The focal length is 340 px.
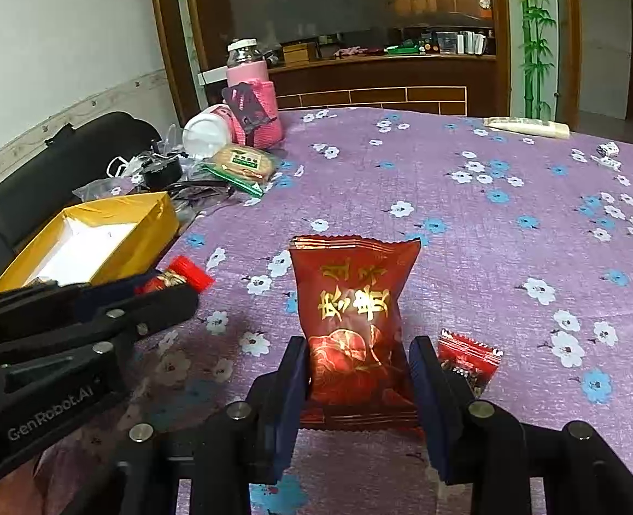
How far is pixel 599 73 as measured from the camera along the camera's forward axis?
2.455 meters

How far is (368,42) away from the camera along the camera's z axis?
45.06 inches

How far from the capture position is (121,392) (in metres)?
0.084

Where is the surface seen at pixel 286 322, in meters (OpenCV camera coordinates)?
(-0.020, 0.043, 0.220)

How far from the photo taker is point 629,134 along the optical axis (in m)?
2.218

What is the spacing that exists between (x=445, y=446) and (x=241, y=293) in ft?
0.668

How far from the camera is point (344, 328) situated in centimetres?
10.8

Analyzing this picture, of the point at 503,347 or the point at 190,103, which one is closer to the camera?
the point at 503,347

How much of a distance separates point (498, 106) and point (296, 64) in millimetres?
772

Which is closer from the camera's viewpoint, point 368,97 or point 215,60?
point 368,97

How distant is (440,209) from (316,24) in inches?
50.61

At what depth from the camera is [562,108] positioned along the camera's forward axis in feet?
2.827

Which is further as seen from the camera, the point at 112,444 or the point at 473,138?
the point at 473,138

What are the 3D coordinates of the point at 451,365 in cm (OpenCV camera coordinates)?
(6.9, 5.7, 15.9)

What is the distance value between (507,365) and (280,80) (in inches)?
50.93

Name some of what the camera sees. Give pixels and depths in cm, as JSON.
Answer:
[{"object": "larger dark red snack packet", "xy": [353, 316], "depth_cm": 10.9}]

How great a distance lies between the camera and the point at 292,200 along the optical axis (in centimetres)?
35.2

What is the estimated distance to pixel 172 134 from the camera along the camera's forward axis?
0.461 meters
